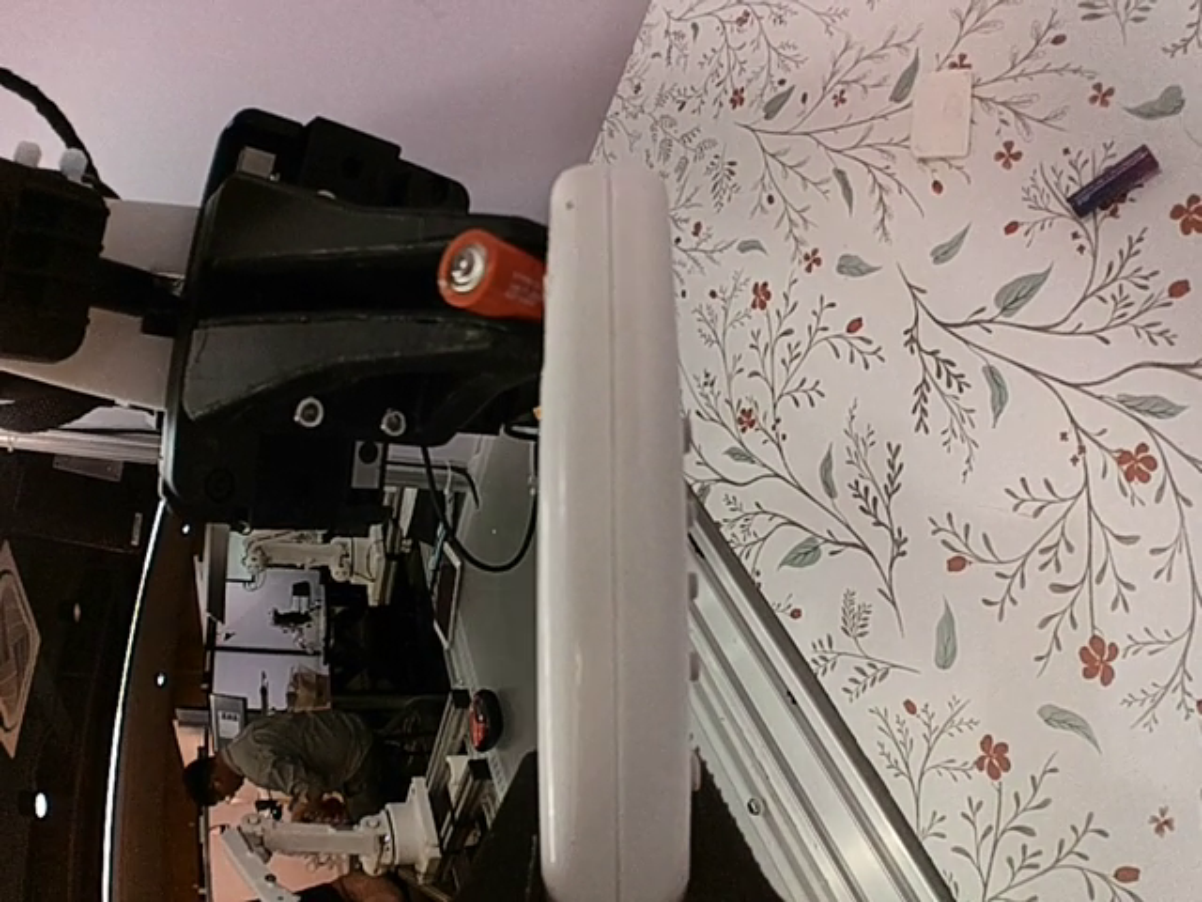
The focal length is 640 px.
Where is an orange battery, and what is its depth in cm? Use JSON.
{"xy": [493, 273], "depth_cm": 7.8}
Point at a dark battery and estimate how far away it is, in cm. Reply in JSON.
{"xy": [1112, 183], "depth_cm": 17.8}
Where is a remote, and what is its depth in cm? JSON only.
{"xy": [611, 527], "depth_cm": 6.7}
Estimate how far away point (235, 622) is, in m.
3.510
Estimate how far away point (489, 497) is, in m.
0.798
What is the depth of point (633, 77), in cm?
56.4
